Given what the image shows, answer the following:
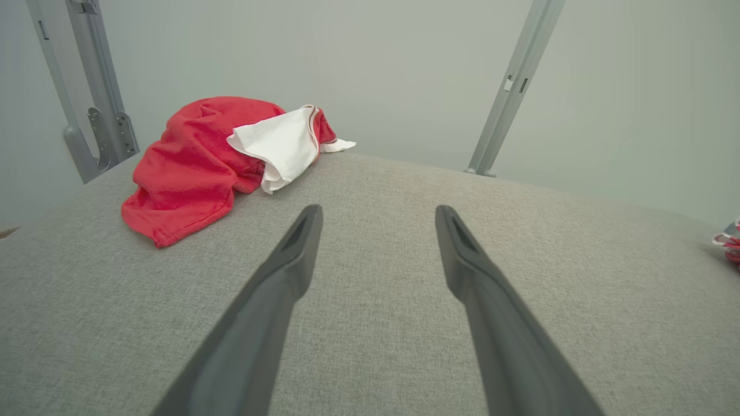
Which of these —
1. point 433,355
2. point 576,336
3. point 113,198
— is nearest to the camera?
point 433,355

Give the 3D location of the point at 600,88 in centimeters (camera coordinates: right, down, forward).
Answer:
(58.6, -27.8, 69.2)

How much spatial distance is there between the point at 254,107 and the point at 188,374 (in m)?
0.406

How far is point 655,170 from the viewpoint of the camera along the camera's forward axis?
31.86 inches

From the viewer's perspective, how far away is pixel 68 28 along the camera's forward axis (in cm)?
56.5

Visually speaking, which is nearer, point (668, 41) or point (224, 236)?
point (224, 236)

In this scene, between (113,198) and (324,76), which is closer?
(113,198)

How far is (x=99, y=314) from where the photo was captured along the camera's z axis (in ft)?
0.615

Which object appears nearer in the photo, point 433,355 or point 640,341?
point 433,355

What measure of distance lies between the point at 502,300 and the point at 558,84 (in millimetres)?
825

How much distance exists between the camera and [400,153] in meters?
0.792

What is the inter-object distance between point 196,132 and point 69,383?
0.748 feet

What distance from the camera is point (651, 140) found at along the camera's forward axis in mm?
760

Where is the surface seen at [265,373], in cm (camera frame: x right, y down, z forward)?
(-2.3, 3.9, 6.2)

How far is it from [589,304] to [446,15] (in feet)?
2.014

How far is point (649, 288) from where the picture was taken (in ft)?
0.968

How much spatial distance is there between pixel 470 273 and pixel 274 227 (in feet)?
0.778

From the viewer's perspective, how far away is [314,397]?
173 mm

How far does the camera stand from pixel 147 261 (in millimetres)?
227

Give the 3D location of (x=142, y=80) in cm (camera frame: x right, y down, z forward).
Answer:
(-57.0, -29.8, 68.8)

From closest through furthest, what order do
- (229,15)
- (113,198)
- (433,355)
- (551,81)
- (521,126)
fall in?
(433,355)
(113,198)
(229,15)
(551,81)
(521,126)

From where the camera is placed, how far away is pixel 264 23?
62.3cm
